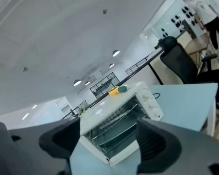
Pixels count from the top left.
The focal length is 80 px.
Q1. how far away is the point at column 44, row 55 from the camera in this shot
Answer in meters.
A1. Looks like 2.205 m.

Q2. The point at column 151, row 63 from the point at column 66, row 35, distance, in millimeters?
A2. I'd say 2996 mm.

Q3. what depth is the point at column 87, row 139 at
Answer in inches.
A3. I'd estimate 12.5 in.

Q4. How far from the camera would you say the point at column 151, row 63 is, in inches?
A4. 40.8 in, roughly.

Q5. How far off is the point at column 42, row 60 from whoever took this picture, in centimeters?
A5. About 230.4 cm.

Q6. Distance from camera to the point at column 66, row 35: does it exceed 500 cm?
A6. No.

